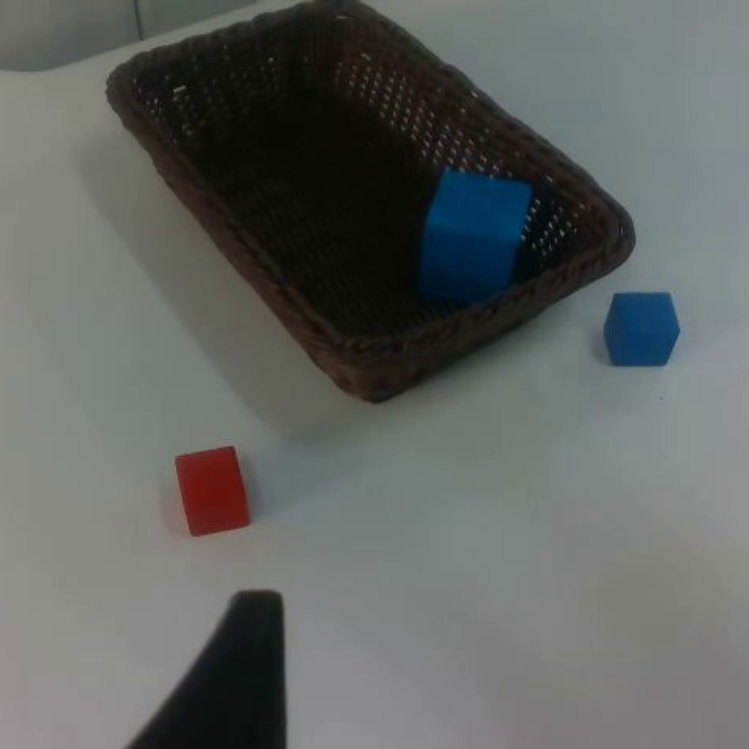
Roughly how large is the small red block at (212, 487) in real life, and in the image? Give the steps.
Actual size ≈ 3.9 cm
Opposite edges: (205, 452), (221, 531)
Apparent size = √((221 − 205)² + (531 − 452)²) = 81 px
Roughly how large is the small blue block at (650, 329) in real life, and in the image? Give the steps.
Actual size ≈ 3.9 cm
Opposite edges: (604, 329), (679, 329)
Apparent size = 679 − 604 = 75 px
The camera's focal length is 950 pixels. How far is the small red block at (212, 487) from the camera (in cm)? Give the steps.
Distance = focal length × actual size / apparent size = 950 × 3.9 / 81 = 45.7 cm
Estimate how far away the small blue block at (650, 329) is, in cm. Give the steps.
Distance = focal length × actual size / apparent size = 950 × 3.9 / 75 = 49.4 cm
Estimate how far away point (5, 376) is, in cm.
52.2
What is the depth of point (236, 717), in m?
0.12
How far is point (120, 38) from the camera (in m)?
0.76
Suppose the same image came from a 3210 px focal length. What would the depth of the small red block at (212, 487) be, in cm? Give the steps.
Distance = focal length × actual size / apparent size = 3210 × 3.9 / 81 = 154.6 cm
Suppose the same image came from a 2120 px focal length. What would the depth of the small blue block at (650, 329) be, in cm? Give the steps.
Distance = focal length × actual size / apparent size = 2120 × 3.9 / 75 = 110.2 cm
